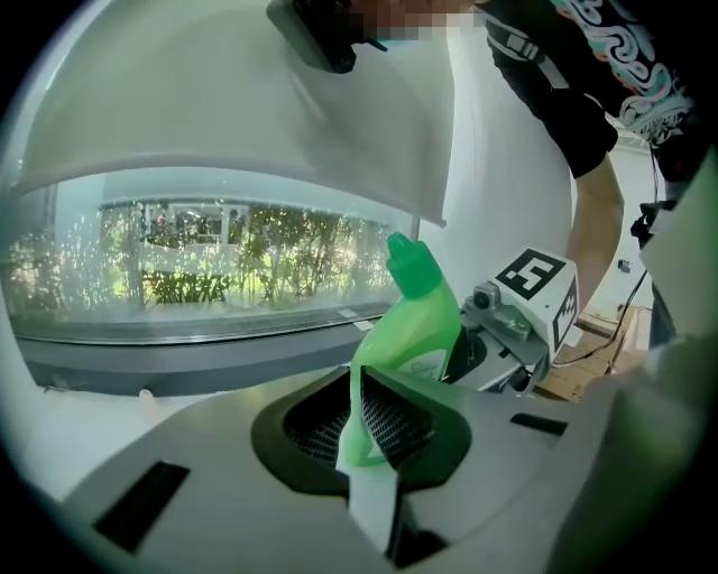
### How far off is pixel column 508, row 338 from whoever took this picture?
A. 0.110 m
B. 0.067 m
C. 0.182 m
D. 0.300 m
A. 0.110 m

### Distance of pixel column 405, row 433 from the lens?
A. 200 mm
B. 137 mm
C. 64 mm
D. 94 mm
C. 64 mm

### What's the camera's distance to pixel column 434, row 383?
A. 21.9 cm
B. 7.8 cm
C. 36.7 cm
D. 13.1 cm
B. 7.8 cm

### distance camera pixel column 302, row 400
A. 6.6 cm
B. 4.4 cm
A. 6.6 cm

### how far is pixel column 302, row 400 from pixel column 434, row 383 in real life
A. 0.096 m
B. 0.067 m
B. 0.067 m

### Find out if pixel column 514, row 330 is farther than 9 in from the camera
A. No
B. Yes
A. No

